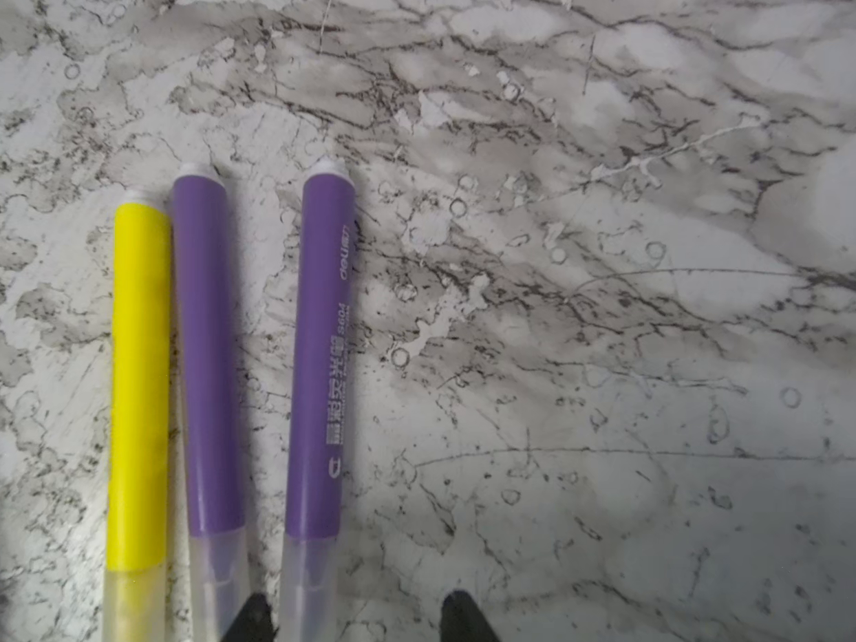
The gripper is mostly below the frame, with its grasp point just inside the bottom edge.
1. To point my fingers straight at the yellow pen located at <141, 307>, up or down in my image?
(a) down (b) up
b
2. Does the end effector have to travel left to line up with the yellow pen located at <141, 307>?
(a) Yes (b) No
a
